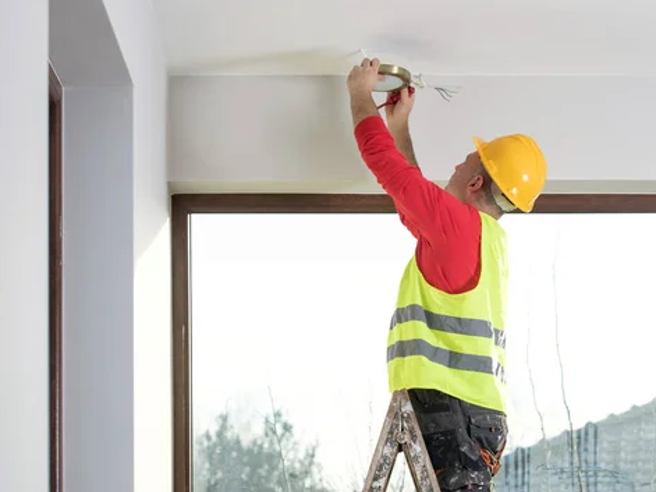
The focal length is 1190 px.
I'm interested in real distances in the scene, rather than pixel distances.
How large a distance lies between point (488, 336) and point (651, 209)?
51.5 inches

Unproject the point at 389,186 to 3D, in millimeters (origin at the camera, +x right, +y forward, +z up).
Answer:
(161, 3116, 157)

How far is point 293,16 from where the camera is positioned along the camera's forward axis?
325 cm

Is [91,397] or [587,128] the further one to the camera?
[587,128]

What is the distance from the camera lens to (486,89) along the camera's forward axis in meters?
3.83

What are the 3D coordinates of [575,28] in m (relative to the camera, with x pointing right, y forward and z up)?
(0.71, 3.36, 0.62)

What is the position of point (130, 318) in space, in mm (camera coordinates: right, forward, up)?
(-445, 2685, -163)

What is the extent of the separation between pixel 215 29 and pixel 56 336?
115 cm

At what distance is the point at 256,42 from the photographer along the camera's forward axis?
3.48 m

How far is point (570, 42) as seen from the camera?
3.50 metres

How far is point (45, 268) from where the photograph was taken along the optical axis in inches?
60.9

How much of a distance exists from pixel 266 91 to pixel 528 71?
0.84 metres

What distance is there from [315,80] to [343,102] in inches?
4.7

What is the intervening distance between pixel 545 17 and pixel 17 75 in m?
2.15

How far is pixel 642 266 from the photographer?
13.5ft

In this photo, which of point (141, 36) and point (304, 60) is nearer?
point (141, 36)

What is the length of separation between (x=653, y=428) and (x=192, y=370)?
5.25 ft

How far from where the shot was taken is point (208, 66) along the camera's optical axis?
12.2 feet

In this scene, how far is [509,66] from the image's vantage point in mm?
3747

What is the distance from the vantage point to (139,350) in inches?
112

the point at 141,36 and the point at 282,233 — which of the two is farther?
the point at 282,233
